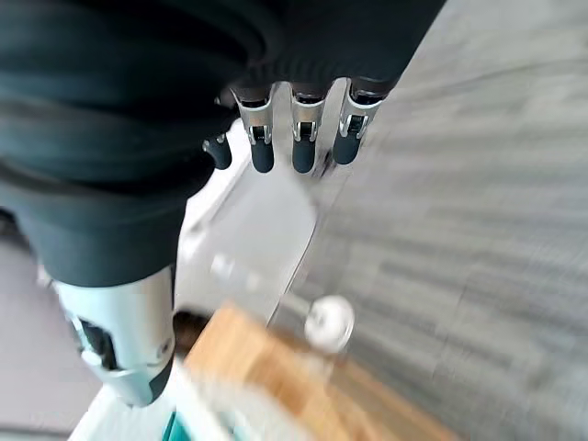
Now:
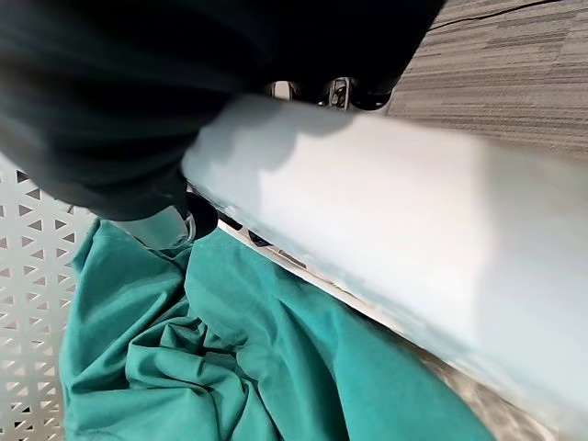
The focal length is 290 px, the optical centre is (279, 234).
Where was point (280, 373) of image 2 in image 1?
out of view
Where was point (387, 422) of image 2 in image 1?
out of view
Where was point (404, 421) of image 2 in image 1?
out of view
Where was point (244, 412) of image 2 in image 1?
out of view
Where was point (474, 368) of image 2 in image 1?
out of view
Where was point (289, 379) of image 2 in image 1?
out of view
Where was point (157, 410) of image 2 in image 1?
out of view
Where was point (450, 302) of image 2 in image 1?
out of view
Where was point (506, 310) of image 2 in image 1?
out of view
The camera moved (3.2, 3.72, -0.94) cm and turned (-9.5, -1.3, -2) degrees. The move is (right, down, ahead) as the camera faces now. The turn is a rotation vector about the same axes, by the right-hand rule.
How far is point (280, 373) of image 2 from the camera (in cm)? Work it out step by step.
Same point in image 1: out of view, so can't triangulate
Estimated depth ≈ 13.6 cm
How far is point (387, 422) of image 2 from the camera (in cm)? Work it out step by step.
Same point in image 1: out of view, so can't triangulate
Estimated depth ≈ 10.2 cm
